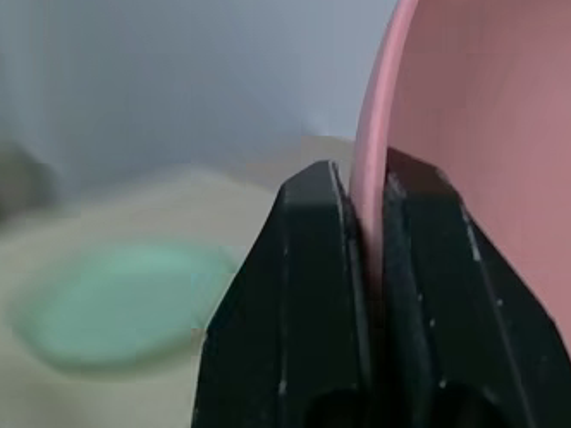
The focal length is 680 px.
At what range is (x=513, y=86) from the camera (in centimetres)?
13.2

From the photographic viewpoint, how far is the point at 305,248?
70 mm

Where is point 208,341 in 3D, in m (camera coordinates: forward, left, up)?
(0.066, 0.007, -0.012)

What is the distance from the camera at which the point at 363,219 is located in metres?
0.079

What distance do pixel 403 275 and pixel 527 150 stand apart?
0.075 m

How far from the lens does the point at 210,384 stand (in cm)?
6.3

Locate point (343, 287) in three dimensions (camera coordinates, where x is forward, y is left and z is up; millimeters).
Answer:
(67, -6, -7)

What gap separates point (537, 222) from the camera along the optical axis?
0.131 m

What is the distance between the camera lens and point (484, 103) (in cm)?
12.5

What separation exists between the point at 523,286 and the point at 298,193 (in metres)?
0.026

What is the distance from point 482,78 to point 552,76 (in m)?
0.023

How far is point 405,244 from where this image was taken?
2.78 inches

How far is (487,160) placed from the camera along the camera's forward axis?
0.126 metres

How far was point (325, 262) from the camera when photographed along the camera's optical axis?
69mm

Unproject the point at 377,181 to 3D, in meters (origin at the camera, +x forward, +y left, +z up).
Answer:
(0.080, -0.011, 0.004)
